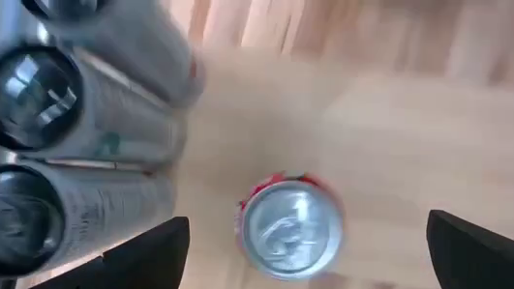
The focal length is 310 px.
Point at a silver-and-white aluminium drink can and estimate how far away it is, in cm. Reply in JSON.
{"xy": [62, 111], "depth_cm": 14.3}
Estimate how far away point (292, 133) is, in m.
0.292
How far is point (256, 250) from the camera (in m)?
0.159
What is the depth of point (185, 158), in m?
0.297
